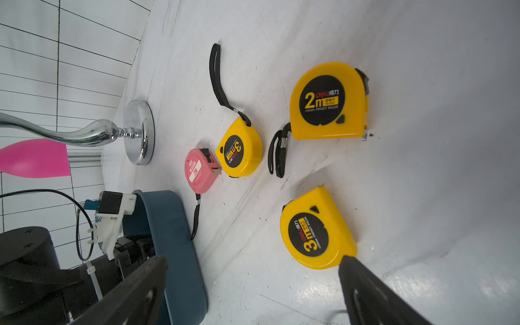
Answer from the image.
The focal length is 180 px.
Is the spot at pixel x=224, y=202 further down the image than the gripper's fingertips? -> No.
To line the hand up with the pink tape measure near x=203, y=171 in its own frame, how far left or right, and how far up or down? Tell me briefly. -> It's 0.073 m to the left and 0.039 m down.
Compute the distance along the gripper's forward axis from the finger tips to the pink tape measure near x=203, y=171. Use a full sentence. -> The forward offset of the pink tape measure near x=203, y=171 from the gripper's fingertips along the gripper's pointing direction is 0.166 m.
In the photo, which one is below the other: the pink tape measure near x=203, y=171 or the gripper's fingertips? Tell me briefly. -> The gripper's fingertips appear below the pink tape measure near x=203, y=171 in the photo.
